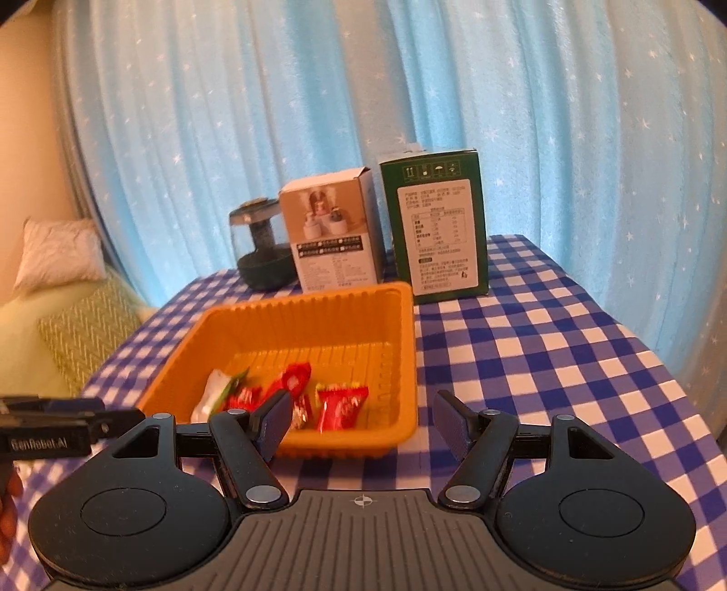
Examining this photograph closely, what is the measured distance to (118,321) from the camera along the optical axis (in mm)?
1056

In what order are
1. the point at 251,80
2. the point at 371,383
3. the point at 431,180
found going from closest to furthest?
the point at 371,383 → the point at 431,180 → the point at 251,80

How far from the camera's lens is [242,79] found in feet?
2.280

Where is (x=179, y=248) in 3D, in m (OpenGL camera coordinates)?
(-0.677, 0.242, -1.115)

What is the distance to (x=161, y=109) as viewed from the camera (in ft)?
2.624

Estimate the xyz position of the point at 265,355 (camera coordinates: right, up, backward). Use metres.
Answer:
(-0.127, -0.054, -0.431)

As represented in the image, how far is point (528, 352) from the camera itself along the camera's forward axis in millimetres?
346

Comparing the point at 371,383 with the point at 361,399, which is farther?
the point at 371,383

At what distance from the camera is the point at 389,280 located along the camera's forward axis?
1.889 feet

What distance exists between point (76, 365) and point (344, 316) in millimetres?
1139

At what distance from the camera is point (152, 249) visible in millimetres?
1166

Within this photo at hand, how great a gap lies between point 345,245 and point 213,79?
0.692 metres

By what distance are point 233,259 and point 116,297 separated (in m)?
0.558

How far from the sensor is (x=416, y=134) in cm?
62.8

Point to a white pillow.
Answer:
[57,255]

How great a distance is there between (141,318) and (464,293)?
1242mm

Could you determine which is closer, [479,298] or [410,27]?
[479,298]

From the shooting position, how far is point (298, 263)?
0.565 m
